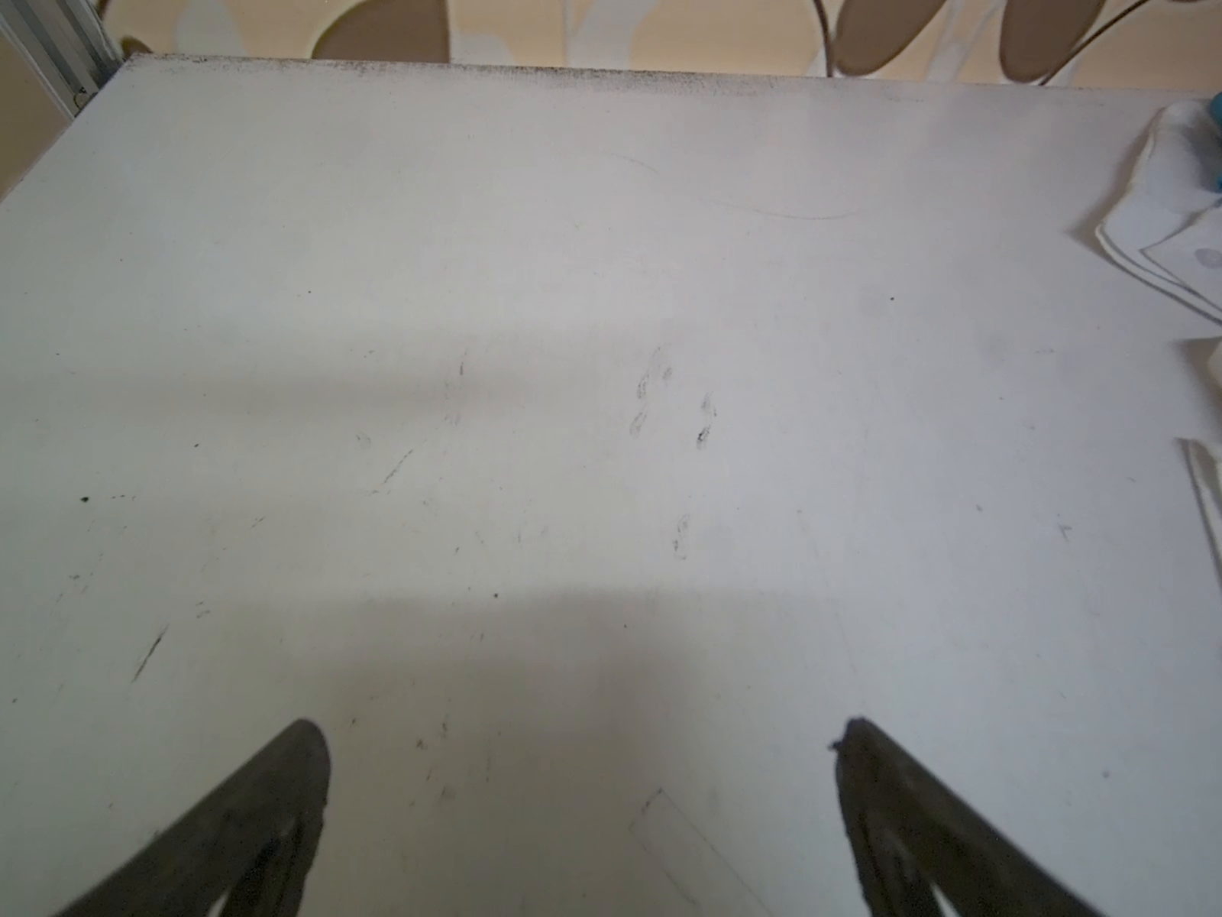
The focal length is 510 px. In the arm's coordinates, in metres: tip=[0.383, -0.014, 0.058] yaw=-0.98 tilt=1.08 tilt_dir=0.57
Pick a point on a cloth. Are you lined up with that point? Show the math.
Cloth: at (1190, 237)
Going straight down, the gripper lands at: (571, 780)
Error right in the image ≈ 0.315 m
Error up in the image ≈ 0.221 m
Image right, in the arm's axes = (cos(yaw), sin(yaw)) = (cos(-0.98), sin(-0.98)) = (0.557, -0.830)
Image up, in the arm's axes = (-sin(yaw), cos(yaw)) = (0.830, 0.557)
Move = error right · image right + error up · image up = 0.315 · (0.557, -0.830) + 0.221 · (0.830, 0.557) = (0.359, -0.138) m
New position = tip + move = (0.383, -0.014) + (0.359, -0.138) = (0.742, -0.152) m
Distance to move = √(0.359² + (-0.138)²) = 0.385 m
Lined up (within 0.02 m)? 0.385 ≥ 0.02, so no
